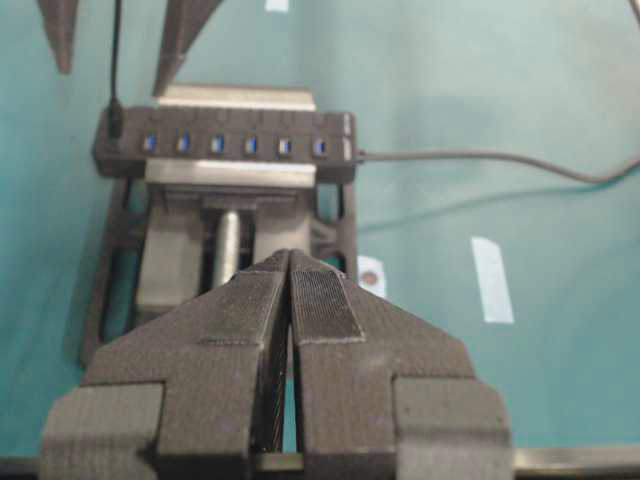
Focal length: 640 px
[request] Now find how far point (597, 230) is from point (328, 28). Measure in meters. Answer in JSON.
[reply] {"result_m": 0.263}
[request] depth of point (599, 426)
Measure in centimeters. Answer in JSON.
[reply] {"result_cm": 35.6}
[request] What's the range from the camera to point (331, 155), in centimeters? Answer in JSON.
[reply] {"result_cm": 38.4}
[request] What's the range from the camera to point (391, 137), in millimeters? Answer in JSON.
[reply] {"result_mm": 464}
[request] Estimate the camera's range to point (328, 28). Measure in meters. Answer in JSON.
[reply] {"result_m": 0.525}
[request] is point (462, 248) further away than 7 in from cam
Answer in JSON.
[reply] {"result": true}
